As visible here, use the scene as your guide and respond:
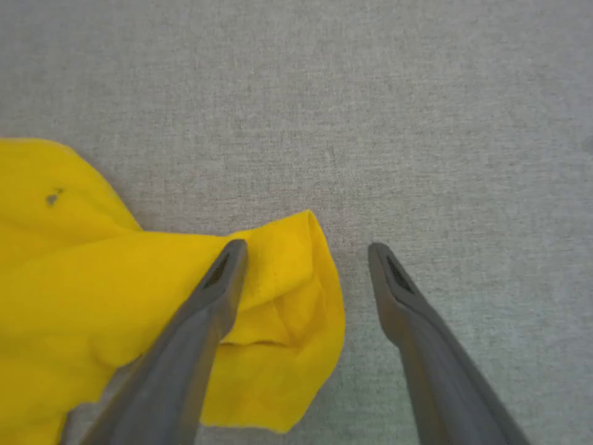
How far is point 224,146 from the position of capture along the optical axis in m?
0.125

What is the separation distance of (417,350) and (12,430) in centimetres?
13.7

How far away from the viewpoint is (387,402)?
10.1 centimetres

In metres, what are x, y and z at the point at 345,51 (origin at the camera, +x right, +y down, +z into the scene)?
(0.022, -0.075, 0.132)

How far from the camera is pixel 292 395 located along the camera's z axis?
102 millimetres

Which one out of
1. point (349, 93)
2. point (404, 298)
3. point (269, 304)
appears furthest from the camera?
point (349, 93)

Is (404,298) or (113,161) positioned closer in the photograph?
(404,298)

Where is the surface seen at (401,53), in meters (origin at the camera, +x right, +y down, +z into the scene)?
(0.046, -0.073, 0.130)

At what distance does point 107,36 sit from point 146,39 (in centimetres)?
2.1

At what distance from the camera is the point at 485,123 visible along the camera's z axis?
12.1 cm

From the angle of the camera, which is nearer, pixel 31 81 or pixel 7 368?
pixel 7 368

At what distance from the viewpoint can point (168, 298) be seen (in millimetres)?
101

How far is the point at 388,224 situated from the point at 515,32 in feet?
0.351

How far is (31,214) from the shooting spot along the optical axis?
0.109 metres

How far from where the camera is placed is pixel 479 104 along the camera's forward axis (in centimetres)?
12.3

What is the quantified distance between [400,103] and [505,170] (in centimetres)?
4.8

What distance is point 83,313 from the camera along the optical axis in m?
0.097

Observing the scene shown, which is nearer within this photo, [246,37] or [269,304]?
[269,304]

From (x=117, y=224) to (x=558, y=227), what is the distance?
0.163m

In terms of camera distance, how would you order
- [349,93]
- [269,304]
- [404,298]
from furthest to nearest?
[349,93] → [269,304] → [404,298]

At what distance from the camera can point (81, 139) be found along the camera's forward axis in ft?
0.425

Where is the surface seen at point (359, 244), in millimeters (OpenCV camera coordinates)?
(24, 8, 113)

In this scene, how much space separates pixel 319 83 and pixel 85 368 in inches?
5.46
